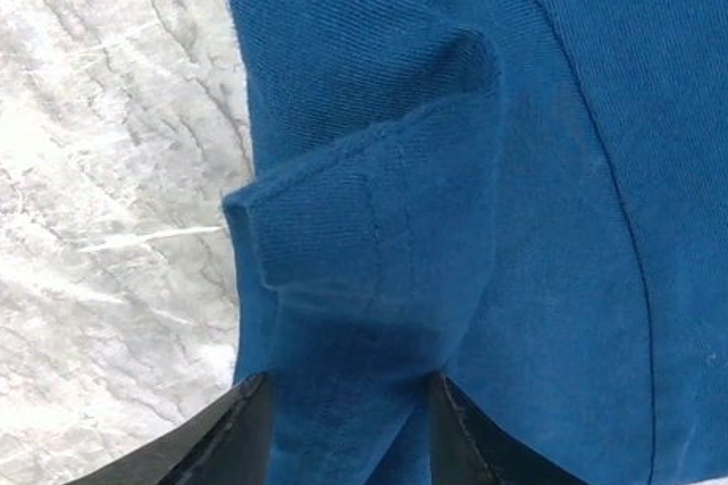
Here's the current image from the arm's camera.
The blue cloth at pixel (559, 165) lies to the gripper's right.
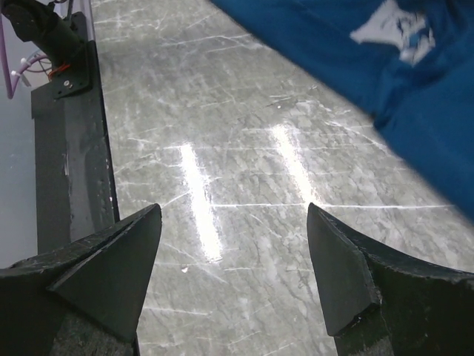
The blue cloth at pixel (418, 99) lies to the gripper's right.
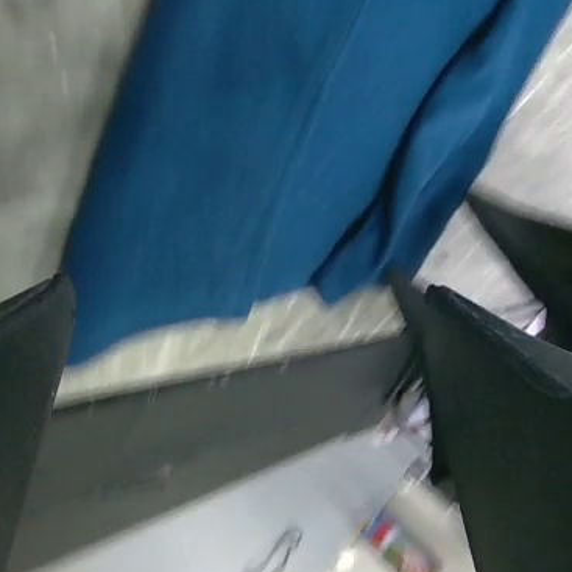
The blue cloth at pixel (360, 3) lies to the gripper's right.
